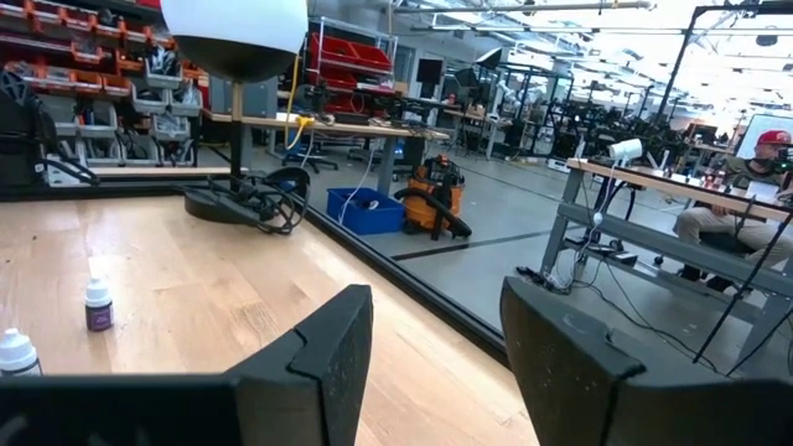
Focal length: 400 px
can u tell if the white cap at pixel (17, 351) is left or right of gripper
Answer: Left, judging by the image.
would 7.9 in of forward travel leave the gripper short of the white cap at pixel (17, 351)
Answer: no
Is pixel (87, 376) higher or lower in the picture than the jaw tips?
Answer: Pixel (87, 376) is lower in the picture.
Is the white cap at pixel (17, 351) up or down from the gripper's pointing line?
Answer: Shift down.
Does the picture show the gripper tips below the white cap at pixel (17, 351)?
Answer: No.
